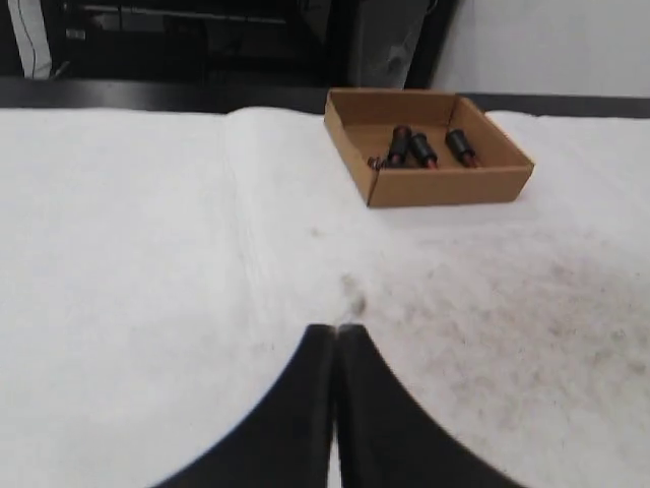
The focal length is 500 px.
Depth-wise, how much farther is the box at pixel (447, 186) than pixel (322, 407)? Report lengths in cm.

about 35.3 cm

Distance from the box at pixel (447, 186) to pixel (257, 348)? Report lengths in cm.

about 22.5 cm

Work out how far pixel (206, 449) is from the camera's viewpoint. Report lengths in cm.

about 24.8 cm

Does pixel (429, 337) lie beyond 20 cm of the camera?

yes

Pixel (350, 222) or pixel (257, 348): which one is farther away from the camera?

pixel (350, 222)

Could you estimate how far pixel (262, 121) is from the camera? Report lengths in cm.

about 51.3 cm

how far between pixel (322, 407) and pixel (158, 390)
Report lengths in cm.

about 21.6 cm

